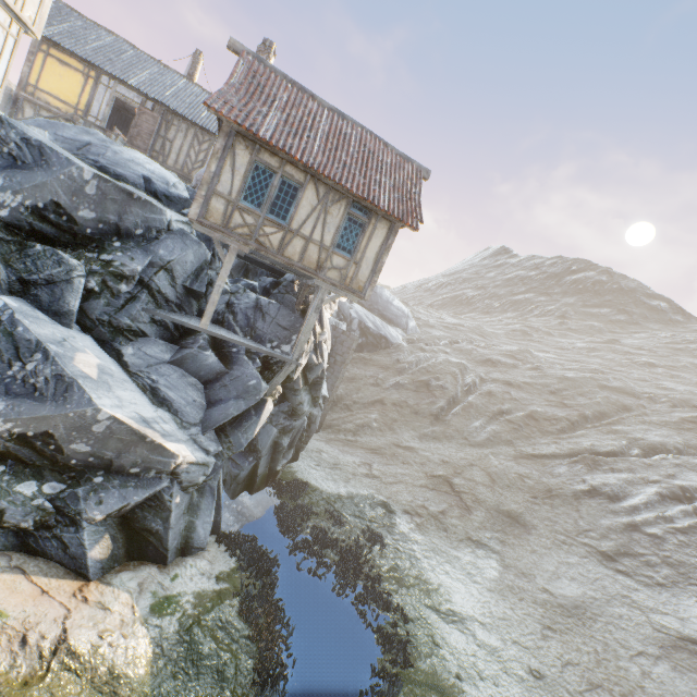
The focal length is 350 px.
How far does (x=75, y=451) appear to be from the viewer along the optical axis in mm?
8000

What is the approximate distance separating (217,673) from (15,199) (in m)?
11.5

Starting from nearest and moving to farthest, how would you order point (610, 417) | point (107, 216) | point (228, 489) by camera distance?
point (107, 216), point (228, 489), point (610, 417)

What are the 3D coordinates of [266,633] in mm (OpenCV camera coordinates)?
(-2245, 7776, 9516)

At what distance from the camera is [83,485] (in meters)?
8.26

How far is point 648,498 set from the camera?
66.7ft

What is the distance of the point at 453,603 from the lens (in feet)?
43.5

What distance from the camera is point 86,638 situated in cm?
671

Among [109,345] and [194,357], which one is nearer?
[109,345]

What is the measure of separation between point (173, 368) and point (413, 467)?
16557 millimetres

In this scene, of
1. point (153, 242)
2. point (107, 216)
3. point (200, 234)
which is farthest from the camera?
point (200, 234)

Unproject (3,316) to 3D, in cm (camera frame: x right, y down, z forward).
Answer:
(-699, -65, 707)

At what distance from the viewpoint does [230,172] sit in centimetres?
1056

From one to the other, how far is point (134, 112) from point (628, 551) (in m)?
37.9

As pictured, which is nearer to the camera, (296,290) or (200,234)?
(200,234)

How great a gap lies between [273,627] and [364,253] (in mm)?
11743

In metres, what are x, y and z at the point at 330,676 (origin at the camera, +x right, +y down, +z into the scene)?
(-0.47, 8.66, 9.20)

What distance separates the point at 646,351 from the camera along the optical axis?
189 ft

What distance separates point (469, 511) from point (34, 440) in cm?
1914

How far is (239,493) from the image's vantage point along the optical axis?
15.6 meters

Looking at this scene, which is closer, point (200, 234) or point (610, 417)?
point (200, 234)

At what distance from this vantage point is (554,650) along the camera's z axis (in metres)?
12.1

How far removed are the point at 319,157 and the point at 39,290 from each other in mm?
8553
